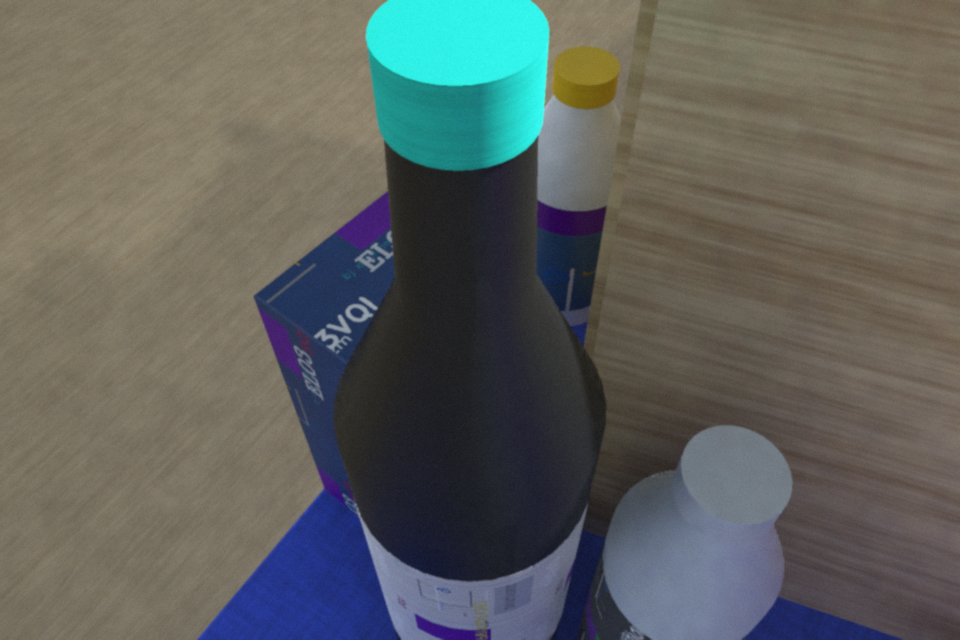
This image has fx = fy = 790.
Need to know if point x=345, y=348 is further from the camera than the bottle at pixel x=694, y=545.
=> Yes.
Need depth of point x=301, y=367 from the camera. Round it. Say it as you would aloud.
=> Thirty centimetres.
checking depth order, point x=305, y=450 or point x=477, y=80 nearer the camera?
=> Point x=477, y=80.
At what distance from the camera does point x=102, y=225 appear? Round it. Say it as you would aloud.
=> One hundred sixty-eight centimetres.
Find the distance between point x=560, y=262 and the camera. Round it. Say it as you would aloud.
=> Forty-three centimetres.
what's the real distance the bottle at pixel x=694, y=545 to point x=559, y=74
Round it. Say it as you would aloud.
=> Twenty-two centimetres.
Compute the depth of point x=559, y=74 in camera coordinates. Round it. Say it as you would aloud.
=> Thirty-six centimetres.
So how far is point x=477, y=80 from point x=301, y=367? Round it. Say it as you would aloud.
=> Twenty centimetres.
